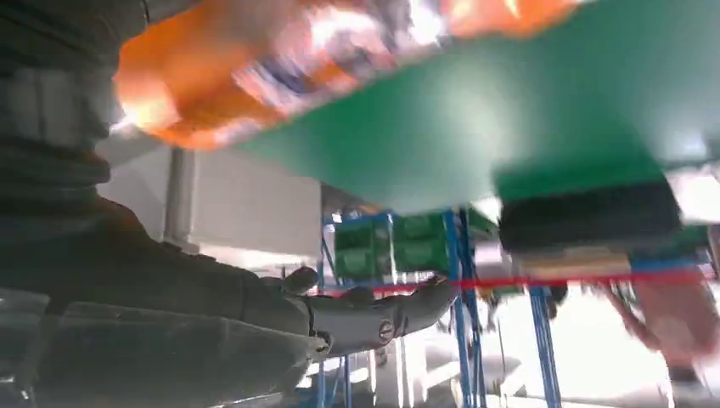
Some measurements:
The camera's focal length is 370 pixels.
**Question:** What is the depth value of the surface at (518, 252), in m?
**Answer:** 0.701 m or so.

